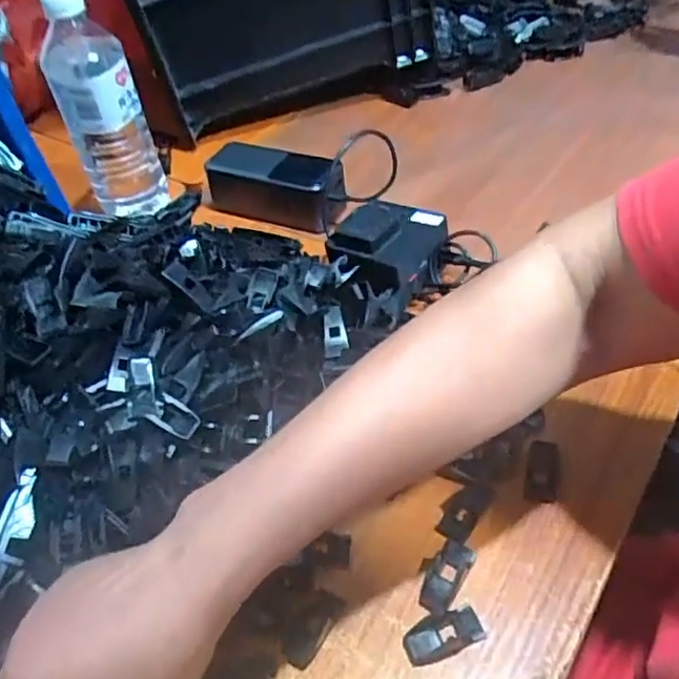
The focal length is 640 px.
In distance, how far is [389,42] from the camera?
0.729m

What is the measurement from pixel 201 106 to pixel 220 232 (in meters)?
0.263

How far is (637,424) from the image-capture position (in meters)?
0.420

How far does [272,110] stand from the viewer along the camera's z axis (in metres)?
0.774

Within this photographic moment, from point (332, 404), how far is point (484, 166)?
1.462 ft

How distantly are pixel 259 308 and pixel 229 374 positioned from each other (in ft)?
0.228

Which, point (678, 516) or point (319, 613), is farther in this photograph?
point (678, 516)

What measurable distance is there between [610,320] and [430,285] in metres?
0.228

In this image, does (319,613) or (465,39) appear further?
(465,39)

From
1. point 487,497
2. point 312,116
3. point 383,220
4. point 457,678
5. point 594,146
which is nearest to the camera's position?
point 457,678

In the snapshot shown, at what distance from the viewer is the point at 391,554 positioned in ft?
1.245

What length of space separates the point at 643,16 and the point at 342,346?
0.715 meters

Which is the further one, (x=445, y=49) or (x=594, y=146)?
(x=445, y=49)

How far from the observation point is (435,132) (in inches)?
27.69

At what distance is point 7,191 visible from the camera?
48.2 cm

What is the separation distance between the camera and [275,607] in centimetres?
35.7

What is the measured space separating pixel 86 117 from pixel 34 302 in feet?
0.776

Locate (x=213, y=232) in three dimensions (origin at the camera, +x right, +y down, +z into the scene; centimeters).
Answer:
(-11.0, -9.4, 55.9)

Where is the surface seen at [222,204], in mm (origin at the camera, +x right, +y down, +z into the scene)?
(-118, -136, 642)

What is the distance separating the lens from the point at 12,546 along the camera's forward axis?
0.346 meters

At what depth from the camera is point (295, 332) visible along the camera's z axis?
17.51 inches

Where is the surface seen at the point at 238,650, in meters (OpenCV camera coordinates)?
(-0.054, 0.166, 0.339)

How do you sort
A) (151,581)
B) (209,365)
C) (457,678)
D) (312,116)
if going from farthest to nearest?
(312,116)
(209,365)
(457,678)
(151,581)
